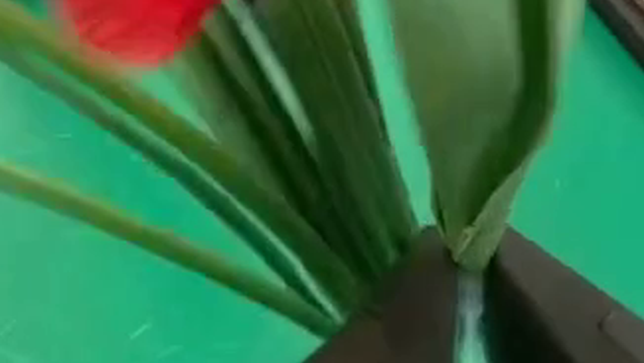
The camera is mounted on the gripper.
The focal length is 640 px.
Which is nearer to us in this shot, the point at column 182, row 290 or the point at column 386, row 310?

The point at column 386, row 310

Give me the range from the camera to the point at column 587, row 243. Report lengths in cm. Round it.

29 centimeters

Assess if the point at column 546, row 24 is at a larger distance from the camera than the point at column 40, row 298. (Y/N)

N

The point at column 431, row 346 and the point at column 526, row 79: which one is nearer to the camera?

The point at column 431, row 346

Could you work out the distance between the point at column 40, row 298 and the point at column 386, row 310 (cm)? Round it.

28 centimeters

